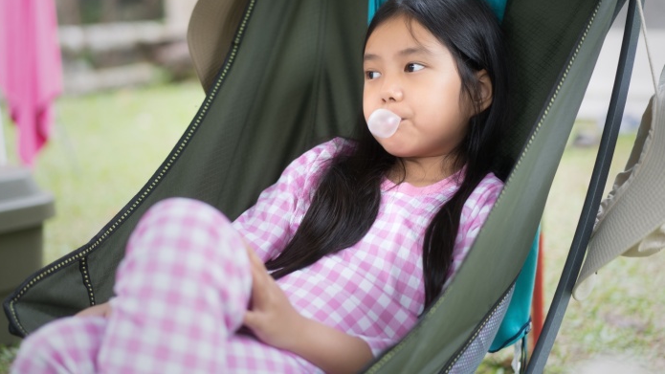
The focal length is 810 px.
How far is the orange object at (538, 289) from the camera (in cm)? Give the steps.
Edge pixels: (539, 234), (539, 336)
Physical size ≈ 25.7 cm
Apparent size = 336 - 234 = 102 px
Distance from the camera = focal length * physical size / apparent size = 810 * 25.7 / 102 = 204.1 cm
